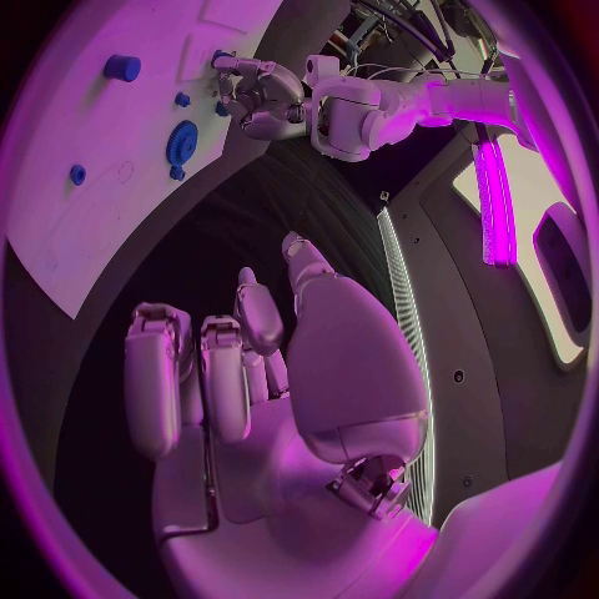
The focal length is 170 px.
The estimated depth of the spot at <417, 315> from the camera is 1.42 m.
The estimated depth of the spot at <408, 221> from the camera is 2.07 m.
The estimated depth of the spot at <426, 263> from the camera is 1.54 m.
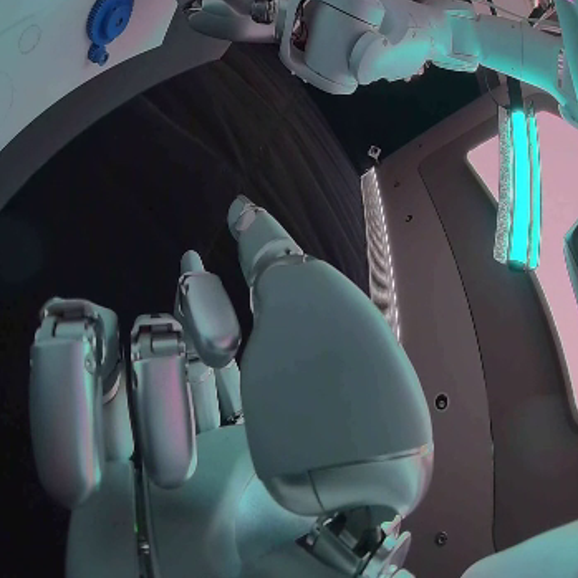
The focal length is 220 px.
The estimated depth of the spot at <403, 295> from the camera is 1.72 m.
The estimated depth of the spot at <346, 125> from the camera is 2.79 m.
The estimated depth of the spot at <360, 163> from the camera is 3.12 m.
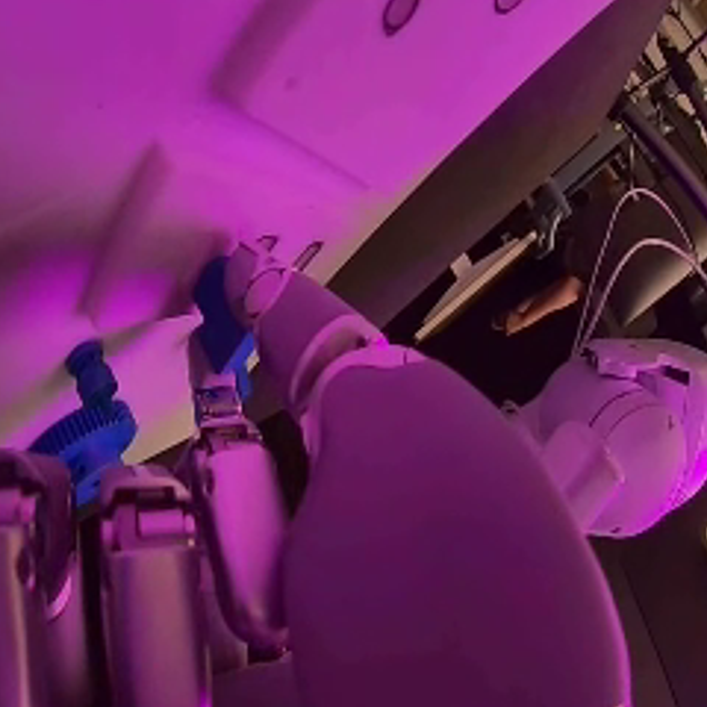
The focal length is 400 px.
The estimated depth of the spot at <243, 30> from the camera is 0.07 m.
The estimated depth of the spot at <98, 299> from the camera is 0.10 m.
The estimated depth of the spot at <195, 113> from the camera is 0.08 m.
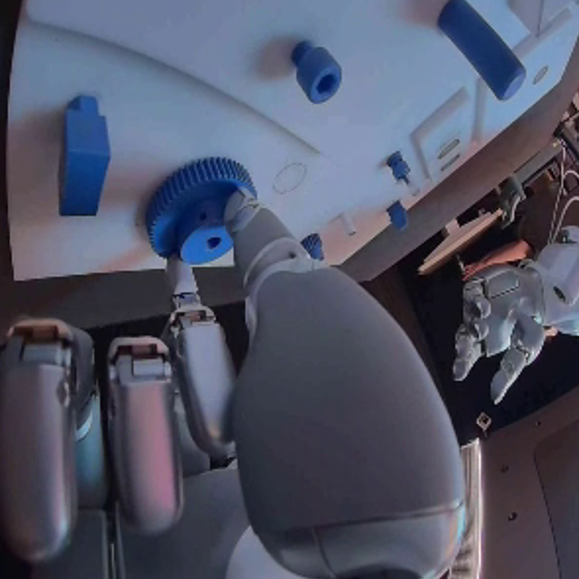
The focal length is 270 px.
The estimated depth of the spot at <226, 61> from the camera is 0.08 m.
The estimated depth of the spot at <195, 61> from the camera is 0.07 m.
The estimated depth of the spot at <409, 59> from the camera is 0.11 m.
